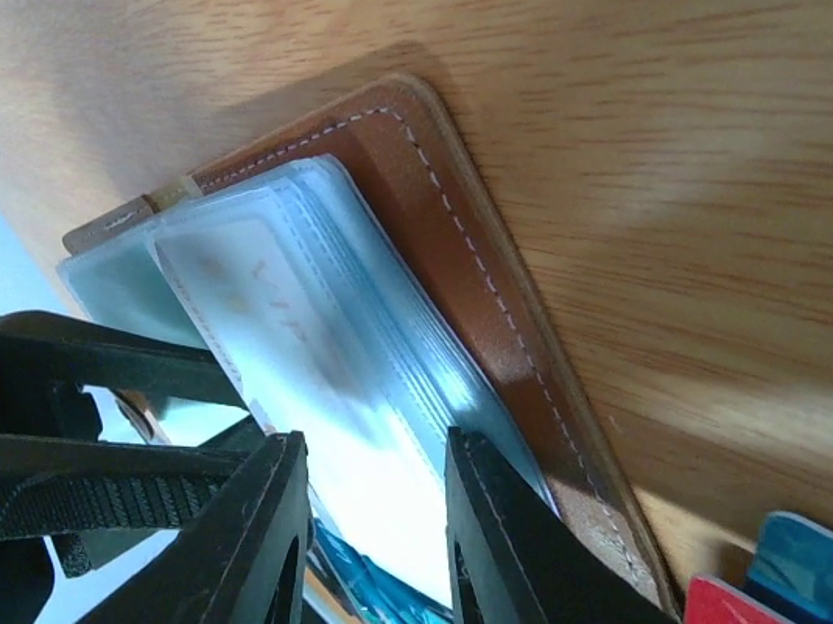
Query: Can you tell me the distance from the gripper's fingers to the red card at (717, 601)? Round it.
Result: 2 inches.
Query: Distance, please: fingertips to the card holder at (393, 134). Round it.
Result: 2 inches.
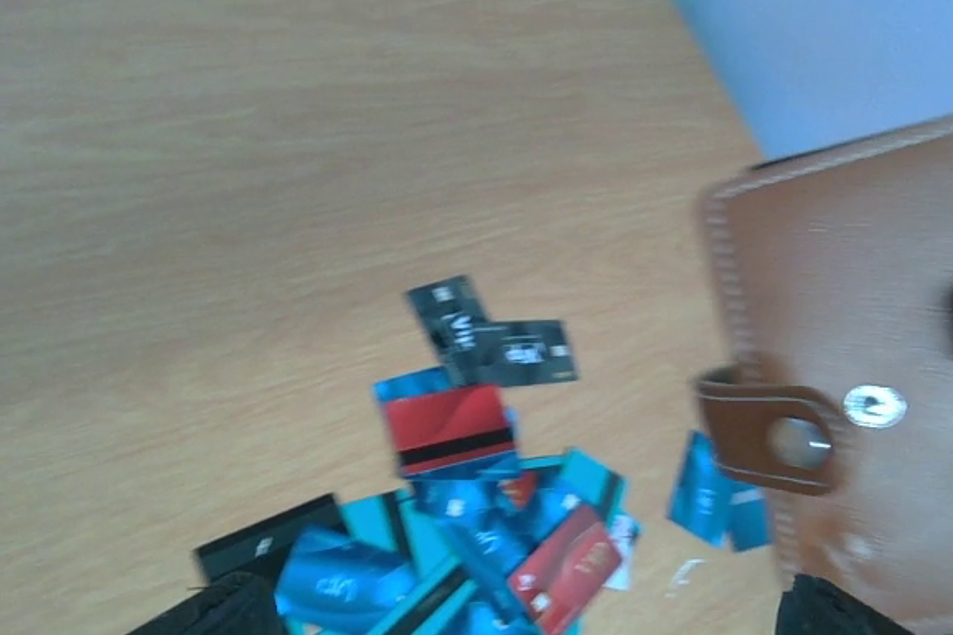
Query: Can you tell me the distance from the gripper's fingers to the card holder at (896, 437)? Round it.
Result: 3 inches.
Query: Distance, please: fingertips to the red VIP card at (569, 568). Round it.
Result: 14 inches.
